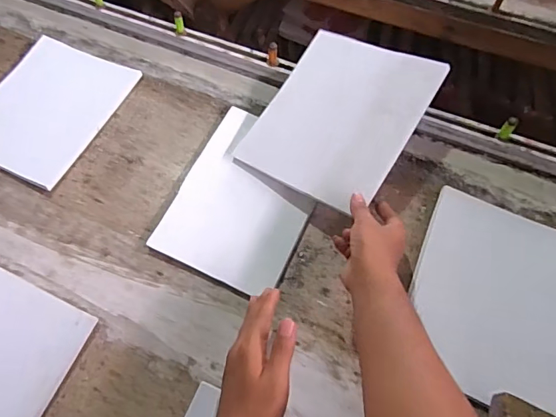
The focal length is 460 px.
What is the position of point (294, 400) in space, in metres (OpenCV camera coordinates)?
(0.016, 0.229, 0.592)

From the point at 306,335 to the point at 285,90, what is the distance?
37.2 centimetres

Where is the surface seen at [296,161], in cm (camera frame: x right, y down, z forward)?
(2.4, -7.4, 70.3)

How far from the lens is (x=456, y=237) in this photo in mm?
644

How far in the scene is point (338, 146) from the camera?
69.3cm

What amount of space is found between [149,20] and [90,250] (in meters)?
0.441

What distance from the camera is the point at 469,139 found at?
0.712 m

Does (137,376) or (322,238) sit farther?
(322,238)

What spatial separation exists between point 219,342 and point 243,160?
269 mm

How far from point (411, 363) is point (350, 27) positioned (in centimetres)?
114.7

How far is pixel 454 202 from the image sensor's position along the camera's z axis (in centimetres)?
66.3

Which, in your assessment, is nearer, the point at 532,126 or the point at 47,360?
the point at 47,360

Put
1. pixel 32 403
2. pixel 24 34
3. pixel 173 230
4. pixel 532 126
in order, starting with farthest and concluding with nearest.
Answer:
pixel 532 126 → pixel 24 34 → pixel 173 230 → pixel 32 403

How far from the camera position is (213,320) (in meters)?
0.615

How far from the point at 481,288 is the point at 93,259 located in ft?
1.702

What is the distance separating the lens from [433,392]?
0.411 metres

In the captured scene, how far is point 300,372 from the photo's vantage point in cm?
60.2

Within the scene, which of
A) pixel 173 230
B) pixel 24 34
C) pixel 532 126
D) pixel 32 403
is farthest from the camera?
pixel 532 126

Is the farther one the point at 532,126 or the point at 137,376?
the point at 532,126

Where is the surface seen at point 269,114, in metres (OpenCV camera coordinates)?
(-0.016, -0.154, 0.724)

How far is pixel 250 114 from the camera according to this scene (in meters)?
0.745

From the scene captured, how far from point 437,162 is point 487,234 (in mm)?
147

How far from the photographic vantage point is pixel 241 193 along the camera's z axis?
2.231ft
